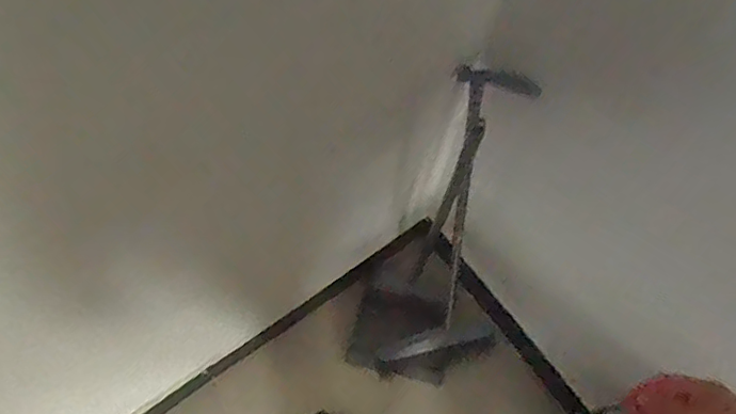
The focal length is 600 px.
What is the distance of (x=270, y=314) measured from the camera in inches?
47.66

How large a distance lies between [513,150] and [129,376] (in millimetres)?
822

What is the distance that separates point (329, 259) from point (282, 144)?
276mm

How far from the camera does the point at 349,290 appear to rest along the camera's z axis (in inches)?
49.43

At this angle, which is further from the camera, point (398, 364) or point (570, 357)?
point (398, 364)

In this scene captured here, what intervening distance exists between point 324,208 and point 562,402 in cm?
64.4

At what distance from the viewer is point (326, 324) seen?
124.5cm

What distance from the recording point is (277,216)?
1.133 m

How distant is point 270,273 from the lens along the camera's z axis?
3.890 feet

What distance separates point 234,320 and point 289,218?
243mm

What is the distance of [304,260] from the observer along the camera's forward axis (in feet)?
3.900

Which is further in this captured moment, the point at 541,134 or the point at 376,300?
the point at 376,300

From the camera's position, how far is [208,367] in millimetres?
1191

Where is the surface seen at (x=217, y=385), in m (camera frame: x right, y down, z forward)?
(-0.304, 0.360, 1.199)

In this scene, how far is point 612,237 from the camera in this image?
853 millimetres

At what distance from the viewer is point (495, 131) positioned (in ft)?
2.904

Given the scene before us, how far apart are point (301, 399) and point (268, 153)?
1.740ft

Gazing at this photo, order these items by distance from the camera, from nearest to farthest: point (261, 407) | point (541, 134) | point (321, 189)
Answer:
point (541, 134) → point (321, 189) → point (261, 407)

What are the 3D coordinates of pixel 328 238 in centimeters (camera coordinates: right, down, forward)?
(-7.9, 6.2, 117.2)

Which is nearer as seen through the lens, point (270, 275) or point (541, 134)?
point (541, 134)

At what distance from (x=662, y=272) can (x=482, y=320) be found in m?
0.521

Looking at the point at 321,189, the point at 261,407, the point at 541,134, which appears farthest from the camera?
the point at 261,407

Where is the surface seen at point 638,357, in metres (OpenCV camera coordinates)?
(0.437, 0.244, 0.962)
